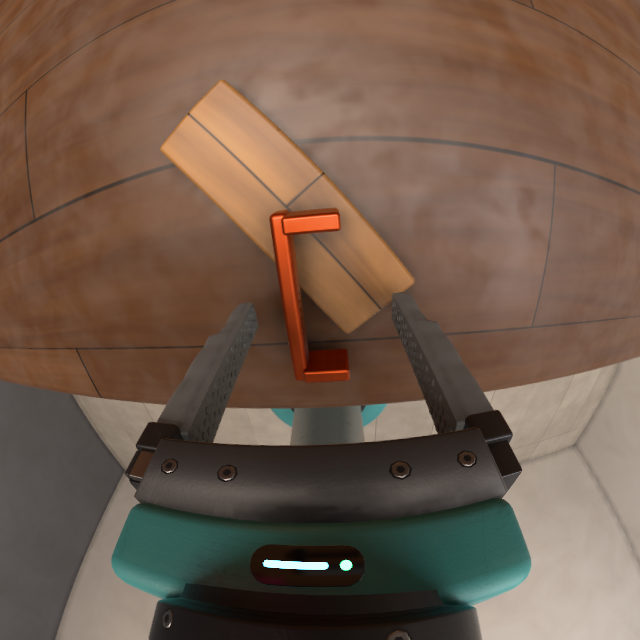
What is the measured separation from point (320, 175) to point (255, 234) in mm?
52

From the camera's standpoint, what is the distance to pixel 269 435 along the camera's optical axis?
1339 mm

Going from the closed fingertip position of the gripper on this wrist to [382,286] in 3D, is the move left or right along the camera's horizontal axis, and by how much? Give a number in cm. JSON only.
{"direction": "right", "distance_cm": 3.8}

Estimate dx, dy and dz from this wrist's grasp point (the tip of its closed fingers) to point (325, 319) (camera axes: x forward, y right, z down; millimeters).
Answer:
(37, 2, 5)

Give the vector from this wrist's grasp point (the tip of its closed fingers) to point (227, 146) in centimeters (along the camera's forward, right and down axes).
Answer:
(-2.8, -5.6, -9.5)

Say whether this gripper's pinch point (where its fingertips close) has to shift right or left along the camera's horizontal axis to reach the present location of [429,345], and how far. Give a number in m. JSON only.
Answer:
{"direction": "right", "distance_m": 0.042}

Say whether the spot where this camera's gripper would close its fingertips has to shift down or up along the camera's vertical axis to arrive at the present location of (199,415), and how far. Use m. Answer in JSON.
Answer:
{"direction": "down", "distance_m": 0.038}

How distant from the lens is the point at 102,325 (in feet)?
0.696

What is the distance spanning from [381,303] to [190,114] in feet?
0.566

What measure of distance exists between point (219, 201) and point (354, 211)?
0.081m

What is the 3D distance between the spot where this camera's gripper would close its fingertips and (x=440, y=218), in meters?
0.098

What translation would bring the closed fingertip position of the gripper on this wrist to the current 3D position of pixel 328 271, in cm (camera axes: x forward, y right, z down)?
(0.8, 0.3, -2.4)

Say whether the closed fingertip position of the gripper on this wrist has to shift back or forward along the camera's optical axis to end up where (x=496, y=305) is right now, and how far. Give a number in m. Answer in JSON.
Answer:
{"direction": "forward", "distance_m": 0.028}

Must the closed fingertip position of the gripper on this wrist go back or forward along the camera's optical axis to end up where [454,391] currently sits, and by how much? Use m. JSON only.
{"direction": "back", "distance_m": 0.084}

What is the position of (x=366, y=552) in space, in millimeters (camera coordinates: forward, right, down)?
(37, 8, 39)

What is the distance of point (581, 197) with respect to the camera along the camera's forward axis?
0.489ft

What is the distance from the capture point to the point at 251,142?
0.459 feet

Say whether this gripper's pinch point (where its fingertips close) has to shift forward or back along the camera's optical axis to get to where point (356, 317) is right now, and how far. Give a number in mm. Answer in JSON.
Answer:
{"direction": "forward", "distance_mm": 22}

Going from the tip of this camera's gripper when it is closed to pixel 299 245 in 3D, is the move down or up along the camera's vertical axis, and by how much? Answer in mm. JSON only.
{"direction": "up", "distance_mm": 39}

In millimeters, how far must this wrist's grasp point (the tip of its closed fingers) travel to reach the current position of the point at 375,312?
40
